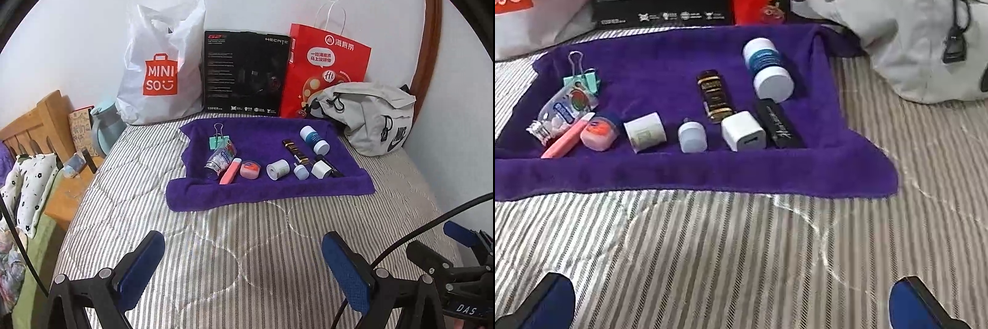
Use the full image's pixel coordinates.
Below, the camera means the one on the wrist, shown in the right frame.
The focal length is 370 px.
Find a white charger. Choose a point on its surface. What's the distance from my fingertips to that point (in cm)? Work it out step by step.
Where the fingertips would meet: pixel (736, 272), depth ≈ 12.9 cm
White charger: pixel (745, 130), depth ≈ 30.5 cm
Ahead = object depth - fingertip depth = 30.5 - 12.9 = 17.6 cm
Right of the fingertips ≈ 0.9 cm
Down from the fingertips ≈ -6.9 cm
Distance = √(ahead² + right² + down²) = √(17.6² + 0.9² + (-6.9)²) = 18.9 cm
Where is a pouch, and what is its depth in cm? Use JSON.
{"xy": [953, 1], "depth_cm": 27.0}
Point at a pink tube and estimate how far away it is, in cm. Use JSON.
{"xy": [566, 139], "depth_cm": 33.8}
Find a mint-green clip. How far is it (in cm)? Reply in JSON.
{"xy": [583, 81], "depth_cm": 39.5}
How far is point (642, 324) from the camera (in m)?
0.232
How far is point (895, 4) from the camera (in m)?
0.300
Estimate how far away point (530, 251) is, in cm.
27.6
